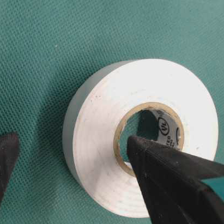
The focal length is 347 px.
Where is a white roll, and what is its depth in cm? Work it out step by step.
Location: (100, 125)
Edge pixels: (78, 182), (197, 77)
Size in the image = √((197 - 78)² + (182 - 77)²) = 159 px
True size ≈ 7.3 cm
Distance from the camera = focal length · true size / size in the image = 347 · 7.3 / 159 = 15.9 cm
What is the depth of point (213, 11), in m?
0.179
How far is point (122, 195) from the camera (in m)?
0.159
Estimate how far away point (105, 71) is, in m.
0.153
